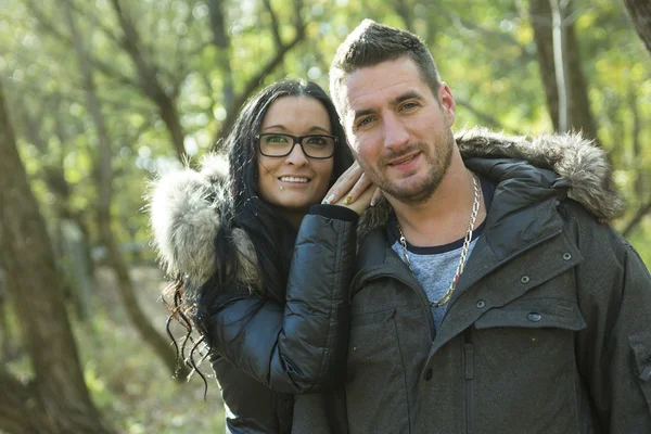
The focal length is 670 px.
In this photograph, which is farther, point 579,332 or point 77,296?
point 77,296

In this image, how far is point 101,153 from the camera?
8.84m

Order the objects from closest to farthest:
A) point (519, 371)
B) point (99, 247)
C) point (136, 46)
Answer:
1. point (519, 371)
2. point (136, 46)
3. point (99, 247)

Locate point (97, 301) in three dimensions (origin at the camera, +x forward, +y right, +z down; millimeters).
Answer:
(17531, -5976, 2200)

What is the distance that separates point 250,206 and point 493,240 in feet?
3.97

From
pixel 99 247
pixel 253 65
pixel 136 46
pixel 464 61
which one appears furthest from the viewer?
pixel 99 247

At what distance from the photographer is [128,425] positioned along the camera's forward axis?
895 centimetres

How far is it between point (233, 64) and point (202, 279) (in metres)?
7.57

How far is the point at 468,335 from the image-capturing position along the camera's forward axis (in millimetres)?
2400

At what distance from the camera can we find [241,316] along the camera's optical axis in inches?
110

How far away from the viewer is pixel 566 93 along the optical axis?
15.6 feet

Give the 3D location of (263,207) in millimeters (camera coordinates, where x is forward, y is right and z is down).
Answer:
(3172, -295, -44)

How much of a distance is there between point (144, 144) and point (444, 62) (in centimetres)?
610

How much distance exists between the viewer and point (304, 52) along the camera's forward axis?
35.0 ft

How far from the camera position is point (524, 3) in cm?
954

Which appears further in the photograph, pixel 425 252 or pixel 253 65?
pixel 253 65

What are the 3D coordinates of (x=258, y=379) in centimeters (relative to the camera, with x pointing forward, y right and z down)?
(271, -27, 66)

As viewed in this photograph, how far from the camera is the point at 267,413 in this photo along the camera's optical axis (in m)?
3.02

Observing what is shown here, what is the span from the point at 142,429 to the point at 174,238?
21.8ft

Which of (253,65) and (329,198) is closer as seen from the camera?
(329,198)

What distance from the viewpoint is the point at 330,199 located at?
2.92 metres

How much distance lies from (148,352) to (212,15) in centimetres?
677

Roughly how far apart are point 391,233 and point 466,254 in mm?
374
